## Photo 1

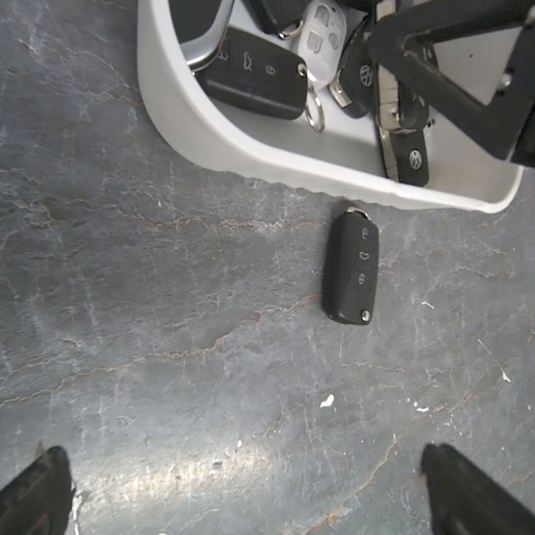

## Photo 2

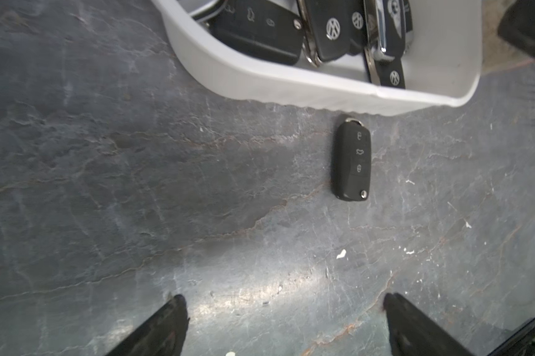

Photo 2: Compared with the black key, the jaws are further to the left in the image.
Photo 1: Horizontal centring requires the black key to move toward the left.
